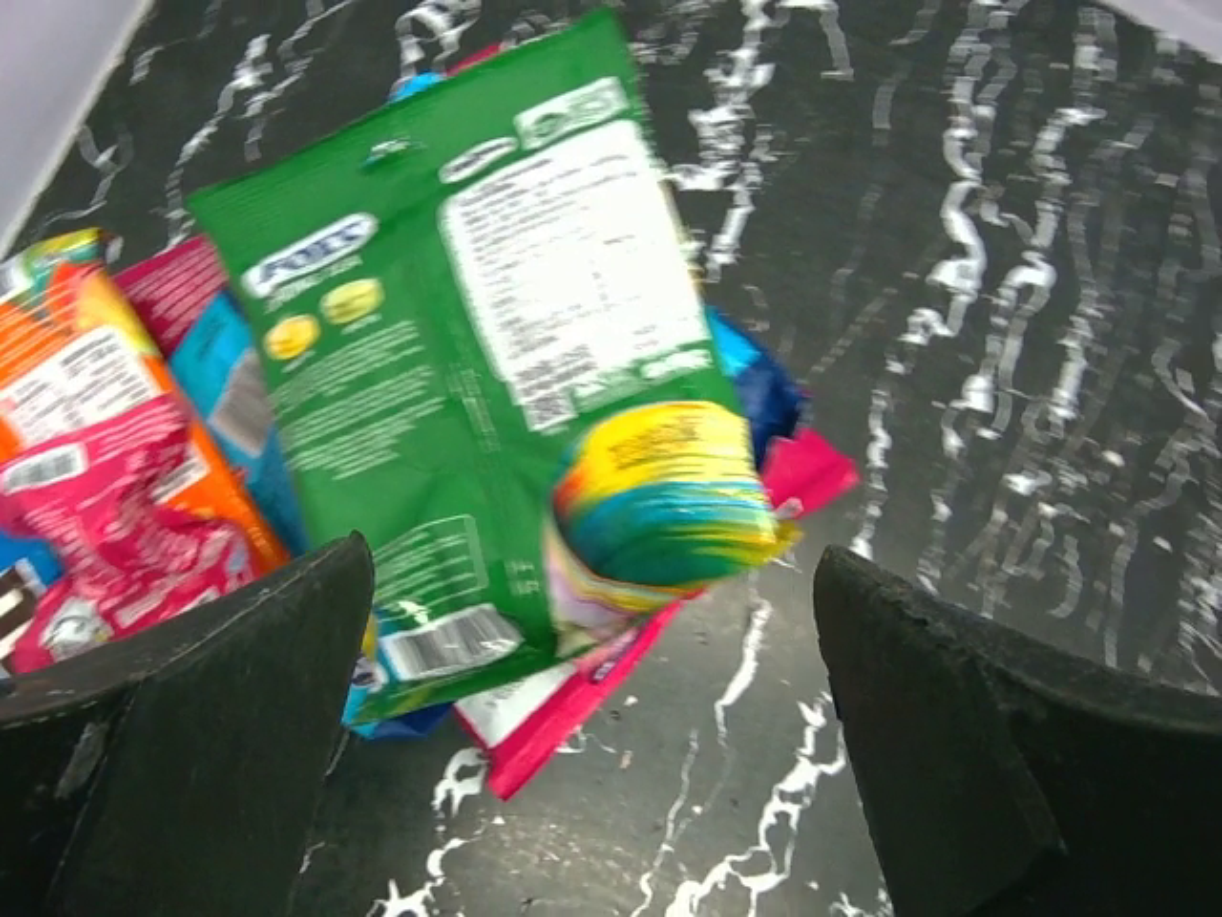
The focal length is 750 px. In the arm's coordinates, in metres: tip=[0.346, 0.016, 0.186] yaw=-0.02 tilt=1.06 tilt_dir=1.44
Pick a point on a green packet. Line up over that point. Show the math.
Green packet: pixel (449, 363)
Going straight down, the gripper lands at: (556, 568)
Gap right in the picture ≈ -0.029 m
Gap up in the picture ≈ 0.054 m
Picture right, in the arm's axes = (cos(yaw), sin(yaw)) = (cos(-0.02), sin(-0.02)) = (1.000, -0.020)
Picture up, in the arm's axes = (-sin(yaw), cos(yaw)) = (0.020, 1.000)
Move = gap right × picture right + gap up × picture up = -0.029 × (1.000, -0.020) + 0.054 × (0.020, 1.000) = (-0.028, 0.055) m
Goal = tip + move = (0.346, 0.016) + (-0.028, 0.055) = (0.318, 0.071) m
Length of the move = √((-0.028)² + 0.055²) = 0.062 m
Already lined up (within 0.02 m)? 0.062 ≥ 0.02, so no
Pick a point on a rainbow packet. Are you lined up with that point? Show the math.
Rainbow packet: pixel (665, 501)
Going straight down, the gripper lands at: (556, 568)
Gap right in the picture ≈ 0.025 m
Gap up in the picture ≈ 0.016 m
Picture right, in the arm's axes = (cos(yaw), sin(yaw)) = (cos(-0.02), sin(-0.02)) = (1.000, -0.020)
Picture up, in the arm's axes = (-sin(yaw), cos(yaw)) = (0.020, 1.000)
Move = gap right × picture right + gap up × picture up = 0.025 × (1.000, -0.020) + 0.016 × (0.020, 1.000) = (0.025, 0.015) m
Goal = tip + move = (0.346, 0.016) + (0.025, 0.015) = (0.371, 0.031) m
Length of the move = √(0.025² + 0.015²) = 0.029 m
Lined up (within 0.02 m)? 0.029 ≥ 0.02, so no
